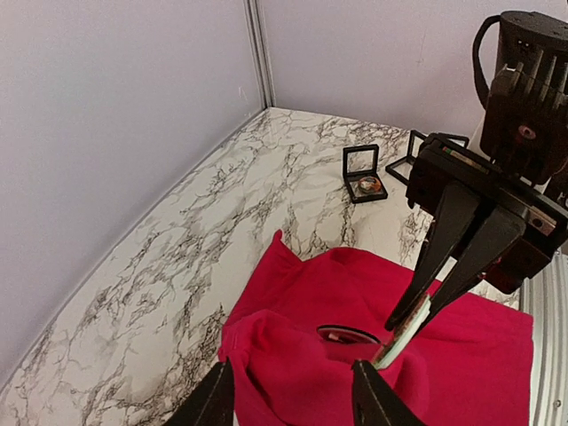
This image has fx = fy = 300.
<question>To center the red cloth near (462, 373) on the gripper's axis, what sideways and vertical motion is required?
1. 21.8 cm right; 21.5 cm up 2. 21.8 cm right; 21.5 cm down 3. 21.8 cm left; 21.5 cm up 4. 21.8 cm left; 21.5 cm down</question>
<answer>2</answer>
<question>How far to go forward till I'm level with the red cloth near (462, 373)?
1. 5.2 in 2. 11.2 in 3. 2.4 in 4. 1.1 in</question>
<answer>1</answer>
